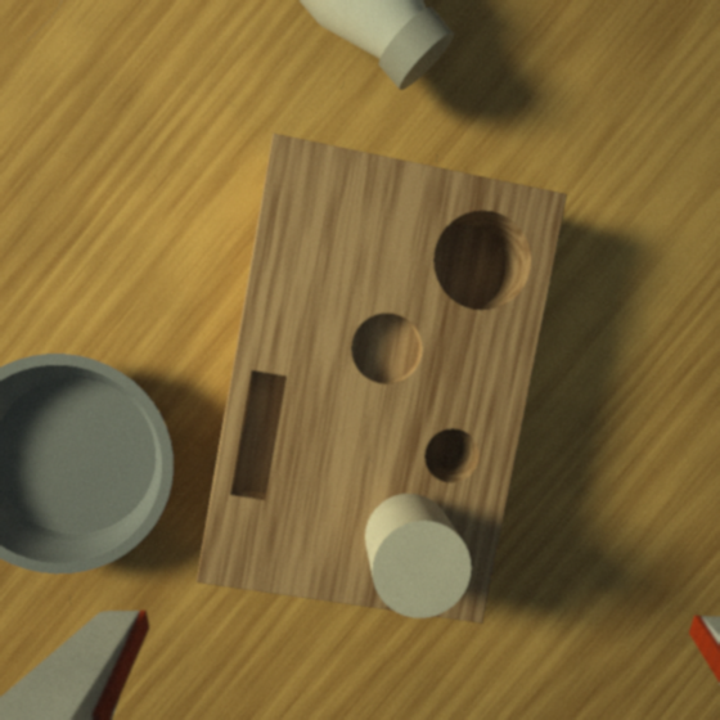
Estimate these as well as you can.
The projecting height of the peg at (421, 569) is 3.3 centimetres.
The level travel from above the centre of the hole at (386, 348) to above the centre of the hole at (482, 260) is 5.3 centimetres.
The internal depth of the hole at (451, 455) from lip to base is 2.9 centimetres.
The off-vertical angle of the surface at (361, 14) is 40°.
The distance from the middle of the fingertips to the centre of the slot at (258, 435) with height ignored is 4.3 centimetres.
